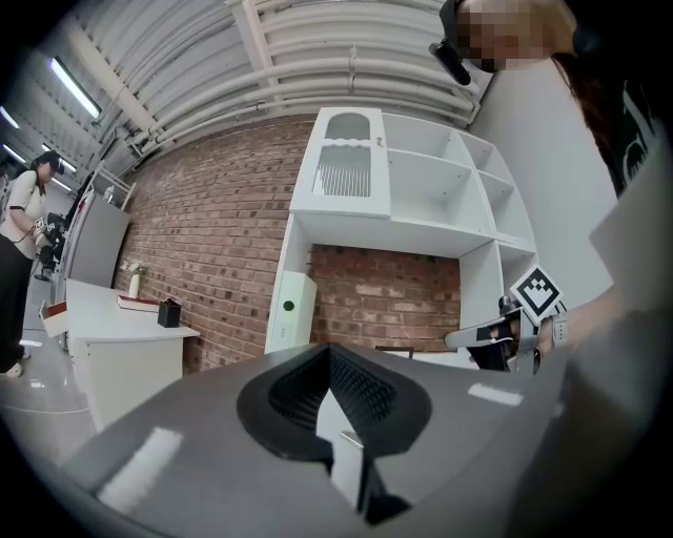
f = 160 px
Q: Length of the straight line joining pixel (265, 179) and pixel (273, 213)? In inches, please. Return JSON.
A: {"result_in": 11.8}
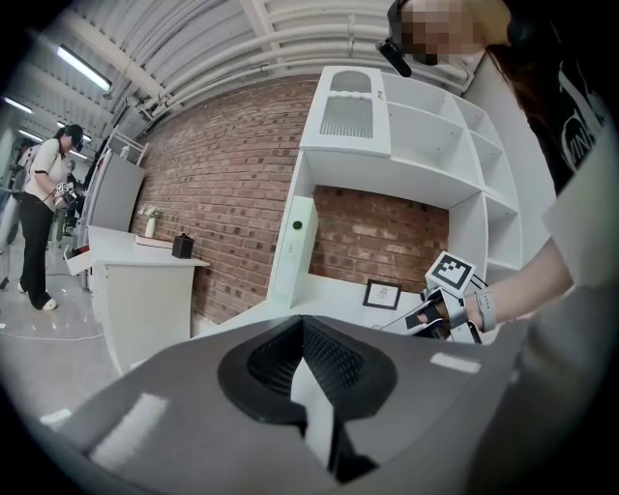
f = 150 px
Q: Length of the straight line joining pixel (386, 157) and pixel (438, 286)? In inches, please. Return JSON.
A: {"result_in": 16.1}
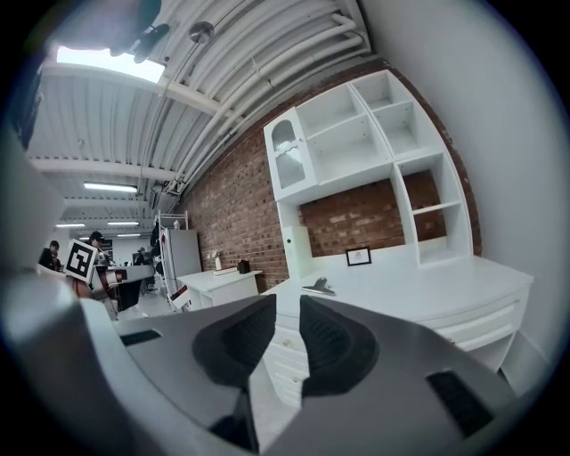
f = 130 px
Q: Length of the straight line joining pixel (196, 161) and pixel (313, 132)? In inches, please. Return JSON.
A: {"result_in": 77.5}
